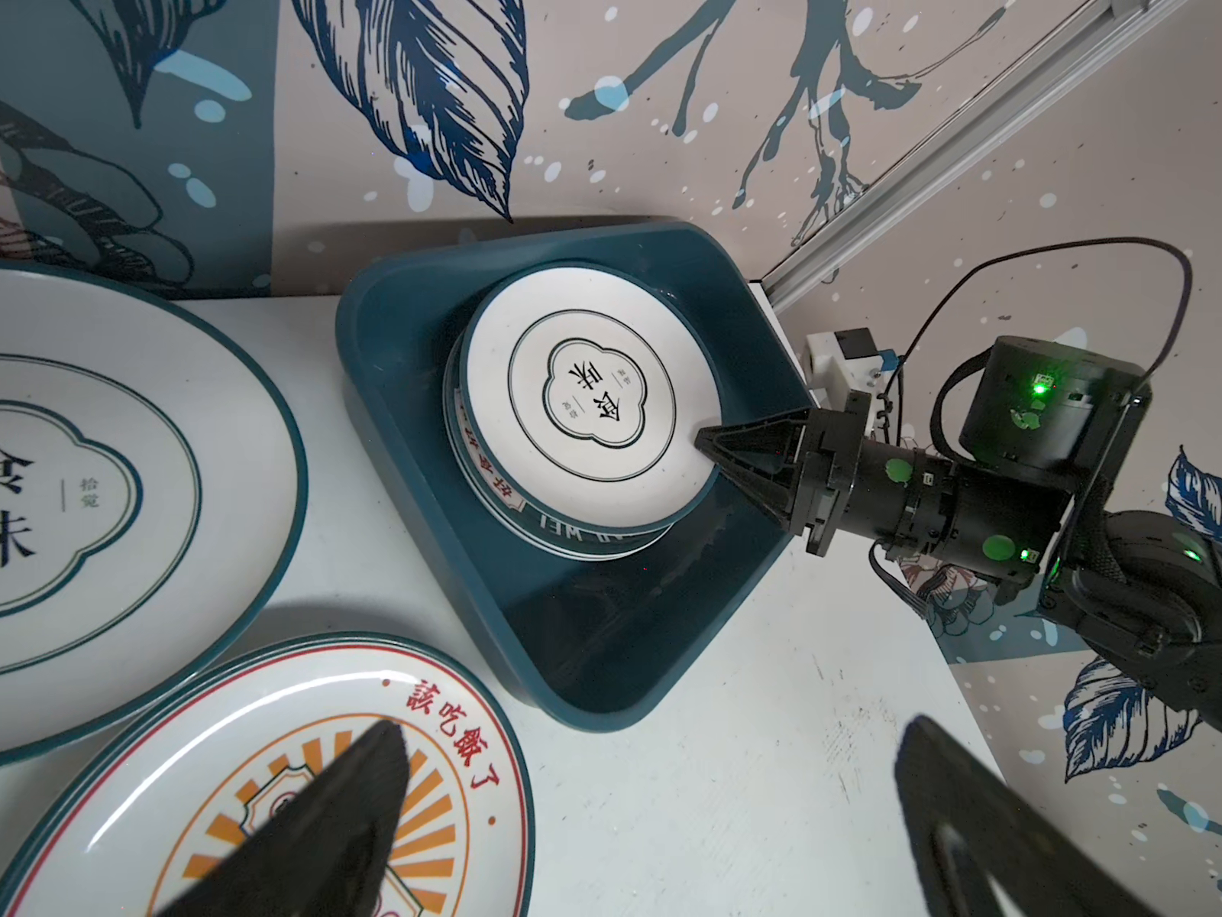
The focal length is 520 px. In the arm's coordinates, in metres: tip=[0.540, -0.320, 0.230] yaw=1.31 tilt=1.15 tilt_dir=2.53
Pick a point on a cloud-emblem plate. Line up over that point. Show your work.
Cloud-emblem plate: pixel (79, 491)
Spot straight below the gripper: (368, 779)
Gap right in the picture ≈ -0.134 m
Gap up in the picture ≈ 0.092 m
Picture right, in the arm's axes = (cos(yaw), sin(yaw)) = (cos(1.31), sin(1.31)) = (0.258, 0.966)
Picture up, in the arm's axes = (-sin(yaw), cos(yaw)) = (-0.966, 0.258)
Move = gap right × picture right + gap up × picture up = -0.134 × (0.258, 0.966) + 0.092 × (-0.966, 0.258) = (-0.123, -0.106) m
Target = tip + move = (0.540, -0.320) + (-0.123, -0.106) = (0.417, -0.426) m
Distance to move = √((-0.123)² + (-0.106)²) = 0.162 m
Lined up to begin with (within 0.02 m)? 0.162 ≥ 0.02, so no
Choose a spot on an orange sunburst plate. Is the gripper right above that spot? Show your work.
Orange sunburst plate: pixel (436, 763)
Spot straight below the gripper: (368, 779)
Gap right in the picture ≈ 0.028 m
Gap up in the picture ≈ 0.007 m
Picture right, in the arm's axes = (cos(yaw), sin(yaw)) = (cos(1.31), sin(1.31)) = (0.258, 0.966)
Picture up, in the arm's axes = (-sin(yaw), cos(yaw)) = (-0.966, 0.258)
Move = gap right × picture right + gap up × picture up = 0.028 × (0.258, 0.966) + 0.007 × (-0.966, 0.258) = (0.000, 0.029) m
Target = tip + move = (0.540, -0.320) + (0.000, 0.029) = (0.540, -0.291) m
Distance to move = √(0.000² + 0.029²) = 0.029 m
Lined up (within 0.02 m)? 0.029 ≥ 0.02, so no
